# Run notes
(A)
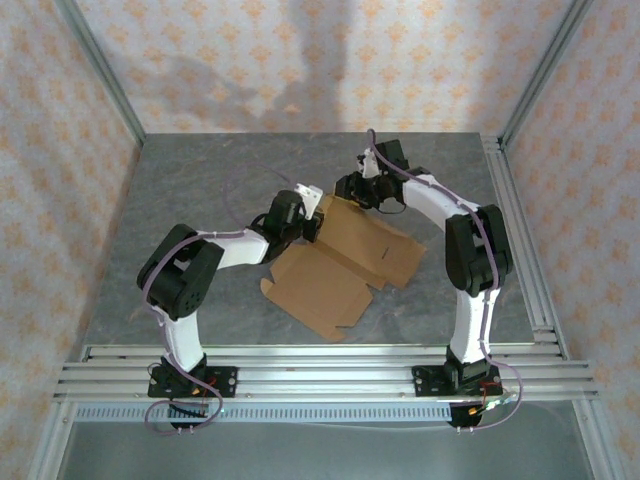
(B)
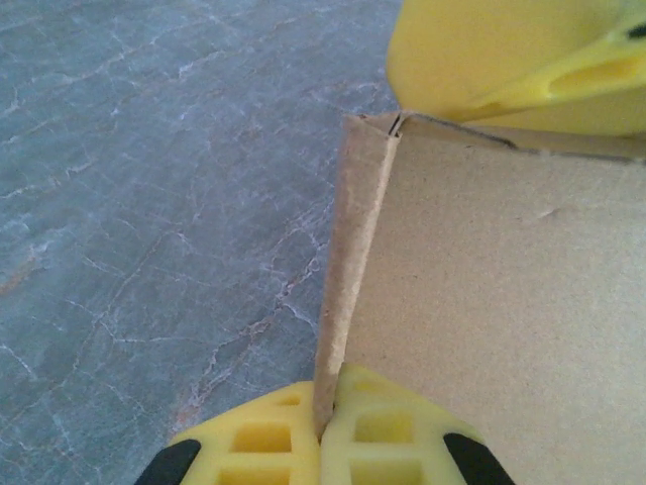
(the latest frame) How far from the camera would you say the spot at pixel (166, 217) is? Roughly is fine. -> The distance between the camera and the spot at pixel (166, 217) comes out to 19 centimetres.
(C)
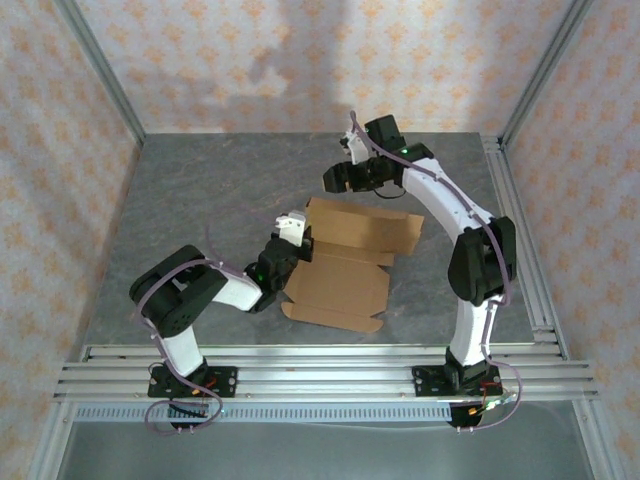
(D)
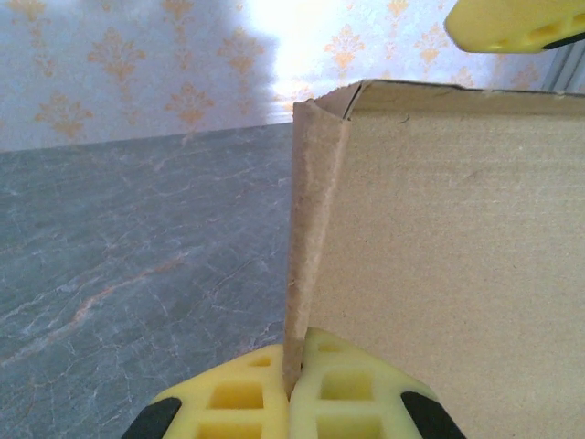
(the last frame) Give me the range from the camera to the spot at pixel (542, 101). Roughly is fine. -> The estimated depth of the spot at pixel (542, 101) from the camera is 9 centimetres.
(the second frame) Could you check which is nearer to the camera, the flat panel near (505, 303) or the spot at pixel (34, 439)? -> Between the flat panel near (505, 303) and the spot at pixel (34, 439), the lens is nearest to the flat panel near (505, 303).
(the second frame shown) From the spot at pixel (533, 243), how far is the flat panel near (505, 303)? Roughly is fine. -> The direct distance between the spot at pixel (533, 243) and the flat panel near (505, 303) works out to 2 centimetres.
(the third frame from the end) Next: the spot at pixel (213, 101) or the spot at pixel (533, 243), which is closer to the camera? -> Comparing the spot at pixel (213, 101) and the spot at pixel (533, 243), the smaller distance from the camera belongs to the spot at pixel (533, 243).
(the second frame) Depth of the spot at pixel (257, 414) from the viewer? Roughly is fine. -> Measured from the camera, the spot at pixel (257, 414) is 7 centimetres away.
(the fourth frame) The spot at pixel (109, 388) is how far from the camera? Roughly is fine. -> The spot at pixel (109, 388) has a depth from the camera of 20 centimetres.
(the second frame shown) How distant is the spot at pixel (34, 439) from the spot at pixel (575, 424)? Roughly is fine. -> Taking depth into account, the spot at pixel (575, 424) and the spot at pixel (34, 439) are 19 centimetres apart.
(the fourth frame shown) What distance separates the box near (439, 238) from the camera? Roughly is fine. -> The distance between the camera and the box near (439, 238) comes out to 11 centimetres.
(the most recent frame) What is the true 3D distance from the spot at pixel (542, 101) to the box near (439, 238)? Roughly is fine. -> The 3D distance between the spot at pixel (542, 101) and the box near (439, 238) comes to 5 centimetres.
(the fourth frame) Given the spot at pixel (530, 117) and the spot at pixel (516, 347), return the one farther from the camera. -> Between the spot at pixel (530, 117) and the spot at pixel (516, 347), the one lying at greater depth is the spot at pixel (516, 347).
